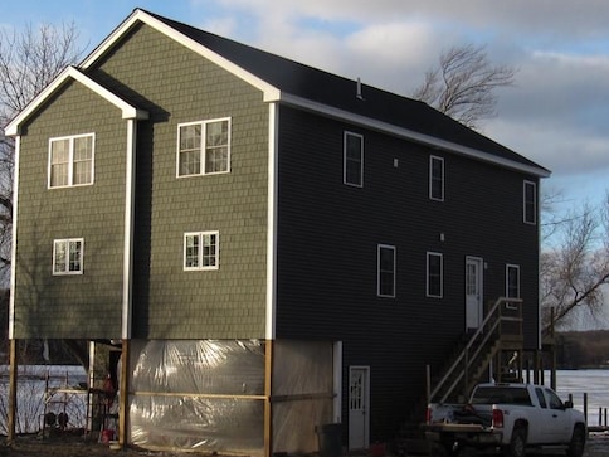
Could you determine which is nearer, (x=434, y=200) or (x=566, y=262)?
(x=434, y=200)

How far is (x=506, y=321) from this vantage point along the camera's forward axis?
3409 centimetres

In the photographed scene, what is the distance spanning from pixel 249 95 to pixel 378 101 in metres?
7.26

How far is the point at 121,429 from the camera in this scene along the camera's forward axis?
93.3ft

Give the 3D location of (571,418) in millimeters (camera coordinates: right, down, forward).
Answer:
(6357, 4517, 26644)

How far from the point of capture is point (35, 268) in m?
30.7

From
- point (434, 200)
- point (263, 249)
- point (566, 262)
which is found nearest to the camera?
point (263, 249)

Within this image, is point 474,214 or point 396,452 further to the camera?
point 474,214

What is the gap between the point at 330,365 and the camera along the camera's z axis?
2802 cm

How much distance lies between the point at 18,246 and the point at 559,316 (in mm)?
37321

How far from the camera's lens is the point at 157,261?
28284 mm

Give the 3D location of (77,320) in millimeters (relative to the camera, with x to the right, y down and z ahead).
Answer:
(-6000, 2426, 29469)

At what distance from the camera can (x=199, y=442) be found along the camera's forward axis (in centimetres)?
2752

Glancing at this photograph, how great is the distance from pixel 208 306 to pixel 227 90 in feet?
17.4

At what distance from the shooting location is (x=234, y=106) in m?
27.1

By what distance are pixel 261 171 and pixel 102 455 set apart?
8024 mm

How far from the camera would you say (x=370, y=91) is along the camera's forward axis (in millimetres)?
34735

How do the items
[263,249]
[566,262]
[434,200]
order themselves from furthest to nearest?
[566,262]
[434,200]
[263,249]

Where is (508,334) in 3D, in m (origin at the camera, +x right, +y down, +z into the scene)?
(6.05, 3.13, 33.18)

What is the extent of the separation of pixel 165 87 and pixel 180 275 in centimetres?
486

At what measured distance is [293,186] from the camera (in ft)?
88.1

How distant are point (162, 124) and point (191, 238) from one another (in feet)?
10.3
